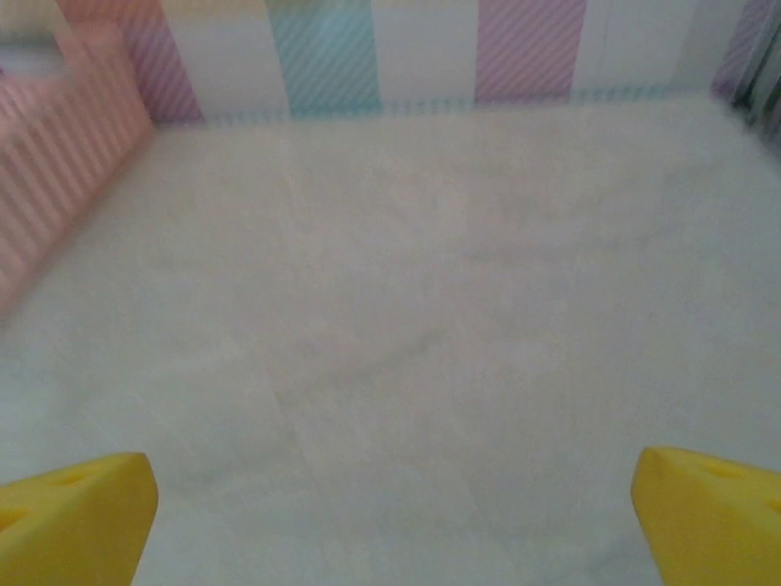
The axial distance from the jaws to the pink basket located at (75, 127) is twenty-nine centimetres.
Along its own axes, the gripper should go toward the pink basket located at (75, 127) by twenty-two centimetres left and three centimetres up.
